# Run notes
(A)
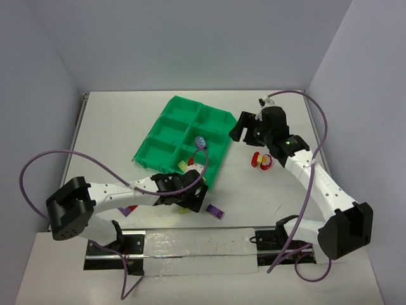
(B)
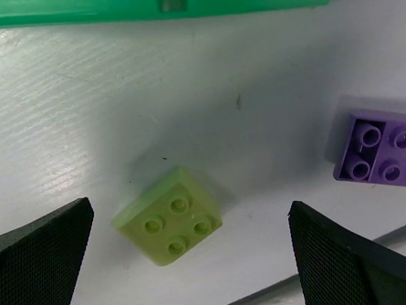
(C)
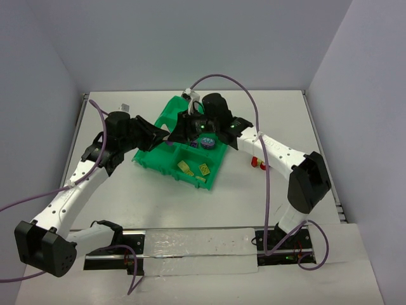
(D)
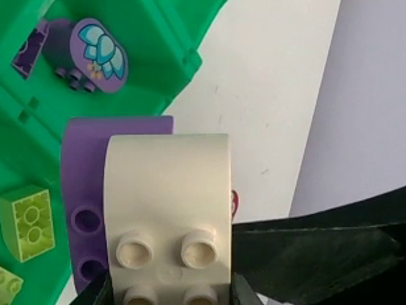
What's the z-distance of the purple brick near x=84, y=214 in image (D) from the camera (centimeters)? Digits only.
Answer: 14.2
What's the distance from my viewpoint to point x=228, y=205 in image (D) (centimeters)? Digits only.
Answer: 12.4
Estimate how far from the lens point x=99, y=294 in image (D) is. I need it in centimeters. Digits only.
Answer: 11.8
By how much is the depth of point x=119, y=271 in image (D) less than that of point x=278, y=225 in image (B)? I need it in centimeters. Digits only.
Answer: 6.5
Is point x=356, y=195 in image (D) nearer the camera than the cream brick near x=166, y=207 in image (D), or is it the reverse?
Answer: cream brick near x=166, y=207 in image (D)
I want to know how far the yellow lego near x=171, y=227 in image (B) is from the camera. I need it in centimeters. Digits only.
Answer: 16.8
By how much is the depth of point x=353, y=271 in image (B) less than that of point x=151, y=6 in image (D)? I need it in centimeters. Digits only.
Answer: 27.5
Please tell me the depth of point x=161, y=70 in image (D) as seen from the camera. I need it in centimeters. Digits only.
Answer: 41.4
